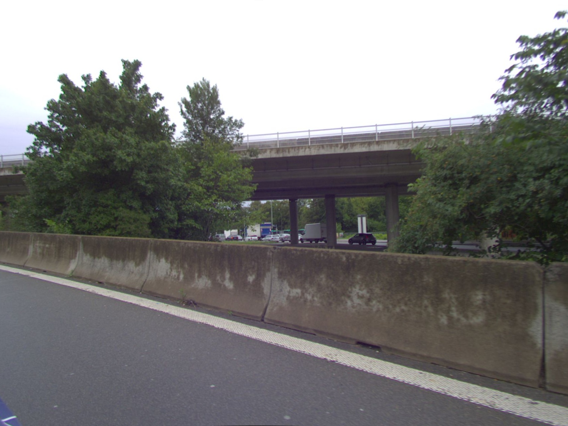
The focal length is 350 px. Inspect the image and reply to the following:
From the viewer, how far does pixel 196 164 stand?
17.5 metres

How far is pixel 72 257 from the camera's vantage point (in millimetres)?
8539

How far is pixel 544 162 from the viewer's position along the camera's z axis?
5.28 meters

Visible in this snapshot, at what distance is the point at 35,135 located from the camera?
41.9 feet

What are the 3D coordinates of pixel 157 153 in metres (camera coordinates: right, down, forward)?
(-4.11, -1.87, 11.24)

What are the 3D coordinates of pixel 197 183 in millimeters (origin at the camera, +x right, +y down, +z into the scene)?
(-3901, -1313, 15767)

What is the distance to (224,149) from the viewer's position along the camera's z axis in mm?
17009

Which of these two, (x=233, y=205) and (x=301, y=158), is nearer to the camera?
(x=233, y=205)

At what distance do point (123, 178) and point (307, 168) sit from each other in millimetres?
17935

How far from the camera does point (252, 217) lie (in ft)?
55.3

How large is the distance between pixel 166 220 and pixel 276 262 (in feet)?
55.0

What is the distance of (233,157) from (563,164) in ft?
42.7

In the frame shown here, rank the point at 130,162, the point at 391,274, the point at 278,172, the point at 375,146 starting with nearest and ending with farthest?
the point at 130,162
the point at 391,274
the point at 375,146
the point at 278,172

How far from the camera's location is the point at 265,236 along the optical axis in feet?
240

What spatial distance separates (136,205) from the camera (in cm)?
1177

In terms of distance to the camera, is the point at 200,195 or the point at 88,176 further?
the point at 200,195

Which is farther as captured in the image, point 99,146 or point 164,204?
point 164,204

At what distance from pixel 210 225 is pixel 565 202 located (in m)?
13.1

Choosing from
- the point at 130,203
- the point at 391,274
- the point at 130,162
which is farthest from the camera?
the point at 391,274

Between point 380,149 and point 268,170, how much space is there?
921 cm

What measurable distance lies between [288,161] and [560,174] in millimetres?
22590

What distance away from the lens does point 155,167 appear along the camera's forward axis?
40.6 feet

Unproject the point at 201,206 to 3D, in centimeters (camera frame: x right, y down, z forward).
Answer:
(-372, -28, 1572)
